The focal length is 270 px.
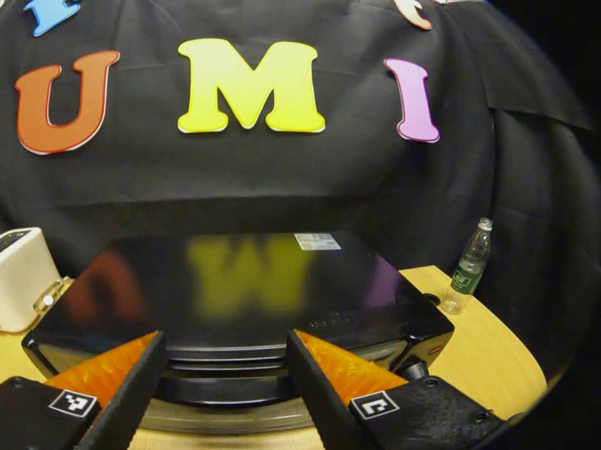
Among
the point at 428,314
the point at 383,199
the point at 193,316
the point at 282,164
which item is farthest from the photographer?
the point at 383,199

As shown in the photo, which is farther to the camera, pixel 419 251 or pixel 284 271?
pixel 419 251

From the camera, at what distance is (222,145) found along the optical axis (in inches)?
19.94

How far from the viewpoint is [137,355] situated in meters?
0.09

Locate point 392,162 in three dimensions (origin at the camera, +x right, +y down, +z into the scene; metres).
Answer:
(0.242, -0.177, 0.625)

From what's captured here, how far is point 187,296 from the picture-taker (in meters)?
0.17

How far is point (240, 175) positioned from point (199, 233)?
170 mm

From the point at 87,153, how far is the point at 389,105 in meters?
0.73

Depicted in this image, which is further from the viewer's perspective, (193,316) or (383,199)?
(383,199)

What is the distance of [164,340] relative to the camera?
116 mm

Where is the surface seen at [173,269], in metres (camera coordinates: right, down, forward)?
(-0.108, 0.044, 0.202)

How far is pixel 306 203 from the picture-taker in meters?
0.59

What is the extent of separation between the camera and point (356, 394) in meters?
0.08

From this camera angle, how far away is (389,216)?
0.66 m

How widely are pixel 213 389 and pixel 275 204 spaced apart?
1.578 ft

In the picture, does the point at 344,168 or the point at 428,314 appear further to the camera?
the point at 344,168

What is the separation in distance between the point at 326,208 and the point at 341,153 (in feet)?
0.49

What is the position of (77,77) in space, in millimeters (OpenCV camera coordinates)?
(-480, -420, 345)

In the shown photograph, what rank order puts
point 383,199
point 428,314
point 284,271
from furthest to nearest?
point 383,199, point 284,271, point 428,314

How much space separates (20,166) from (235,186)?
1.835 ft

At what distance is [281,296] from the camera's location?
0.18m

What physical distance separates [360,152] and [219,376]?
1.927 ft

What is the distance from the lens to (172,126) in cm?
46.4
